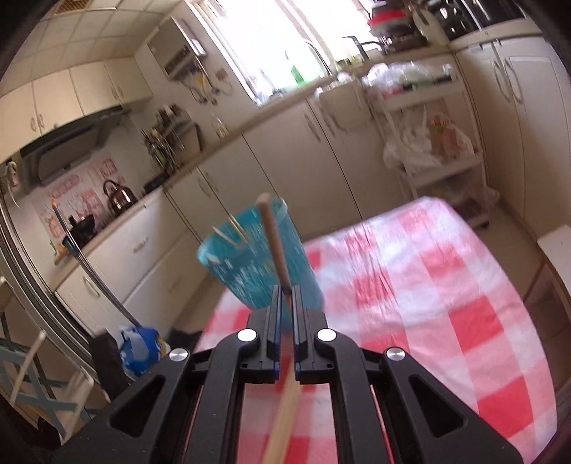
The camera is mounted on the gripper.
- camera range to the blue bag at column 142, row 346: 62.2 cm
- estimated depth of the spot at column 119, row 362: 17.9 cm
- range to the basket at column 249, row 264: 23.1 cm
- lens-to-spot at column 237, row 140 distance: 104.3 cm
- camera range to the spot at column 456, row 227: 27.7 cm
